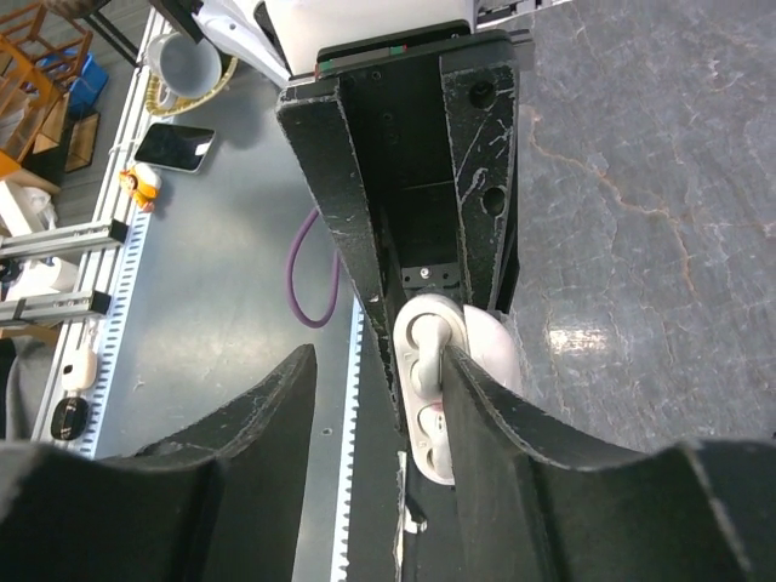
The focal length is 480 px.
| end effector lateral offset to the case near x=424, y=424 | Right by 1.5 centimetres. |
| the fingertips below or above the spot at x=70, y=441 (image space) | Above. |
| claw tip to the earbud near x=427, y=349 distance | 1.6 centimetres. |
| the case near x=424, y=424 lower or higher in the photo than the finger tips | Lower. |
